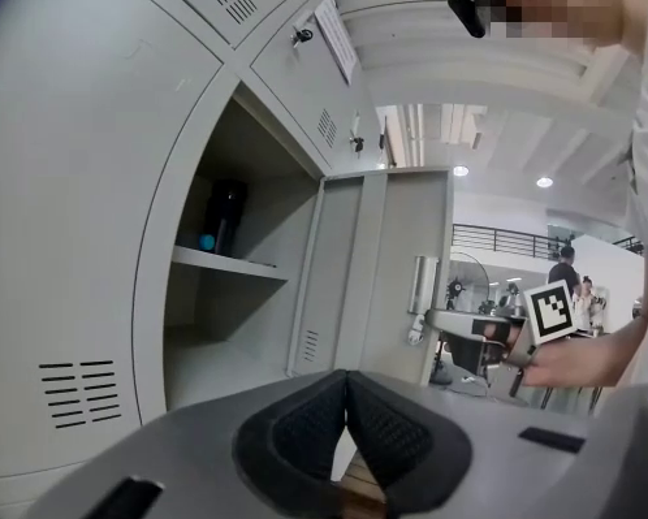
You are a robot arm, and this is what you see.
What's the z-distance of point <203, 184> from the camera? 48.6 centimeters.
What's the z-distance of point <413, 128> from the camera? 391.0 centimeters.
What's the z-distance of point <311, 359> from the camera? 36.4 centimeters.
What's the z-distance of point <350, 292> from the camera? 34.5 centimeters.
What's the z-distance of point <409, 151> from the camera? 446.5 centimeters.
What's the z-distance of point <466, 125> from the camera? 332.4 centimeters.
